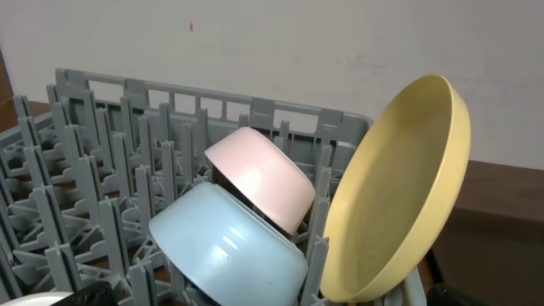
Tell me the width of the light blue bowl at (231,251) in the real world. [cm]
5 cm.
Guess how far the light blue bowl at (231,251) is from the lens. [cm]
19 cm.
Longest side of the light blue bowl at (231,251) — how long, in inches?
4 in.
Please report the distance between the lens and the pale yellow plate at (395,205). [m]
0.28 m.
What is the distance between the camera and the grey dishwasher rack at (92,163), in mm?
306 mm.
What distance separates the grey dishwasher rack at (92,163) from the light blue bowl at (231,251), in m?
0.19 m.
